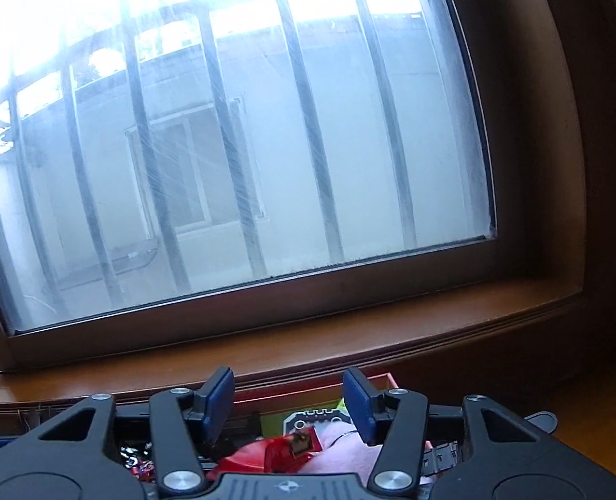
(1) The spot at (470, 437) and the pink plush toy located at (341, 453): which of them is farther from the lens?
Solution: The pink plush toy located at (341, 453).
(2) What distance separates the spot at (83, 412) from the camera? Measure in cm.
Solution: 7.0 cm.
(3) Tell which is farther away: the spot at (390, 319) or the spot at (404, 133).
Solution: The spot at (404, 133).
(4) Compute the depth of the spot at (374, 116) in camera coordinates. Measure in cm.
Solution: 49.2 cm.
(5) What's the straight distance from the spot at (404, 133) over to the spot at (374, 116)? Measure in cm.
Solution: 5.1 cm.
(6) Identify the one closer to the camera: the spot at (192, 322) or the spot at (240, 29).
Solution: The spot at (192, 322).
